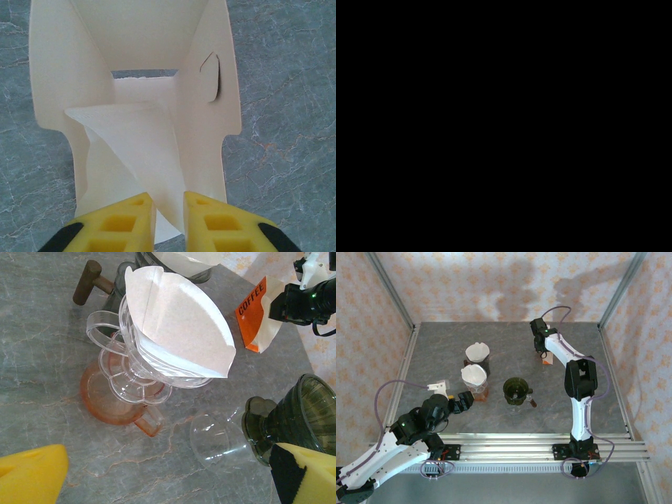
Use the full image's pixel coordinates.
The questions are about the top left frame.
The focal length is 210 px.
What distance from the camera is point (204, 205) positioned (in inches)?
2.97

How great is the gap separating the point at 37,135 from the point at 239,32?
221mm

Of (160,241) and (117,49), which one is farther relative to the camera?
(160,241)

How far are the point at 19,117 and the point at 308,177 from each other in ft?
0.975

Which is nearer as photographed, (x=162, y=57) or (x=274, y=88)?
(x=162, y=57)

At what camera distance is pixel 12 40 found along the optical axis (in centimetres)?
15.8

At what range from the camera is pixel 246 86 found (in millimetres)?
222

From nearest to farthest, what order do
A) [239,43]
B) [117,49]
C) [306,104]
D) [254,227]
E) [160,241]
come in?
[254,227] → [117,49] → [160,241] → [239,43] → [306,104]

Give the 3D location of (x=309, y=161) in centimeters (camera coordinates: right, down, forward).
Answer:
(16.5, 4.5, 24.1)

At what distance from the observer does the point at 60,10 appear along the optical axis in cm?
6.9

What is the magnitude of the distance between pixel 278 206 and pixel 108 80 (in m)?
0.216

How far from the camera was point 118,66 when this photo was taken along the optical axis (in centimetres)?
14.8

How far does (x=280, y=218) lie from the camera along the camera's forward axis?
0.222 meters

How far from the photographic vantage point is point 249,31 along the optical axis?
230 mm

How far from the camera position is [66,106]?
2.86 inches

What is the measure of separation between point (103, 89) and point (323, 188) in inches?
10.72

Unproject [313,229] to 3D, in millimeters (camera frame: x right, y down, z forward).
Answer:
(166, 121, 235)

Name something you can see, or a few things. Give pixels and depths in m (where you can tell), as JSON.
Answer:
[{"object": "white coffee filter", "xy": [142, 142]}, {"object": "open cream filter box", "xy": [207, 120], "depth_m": 0.101}]
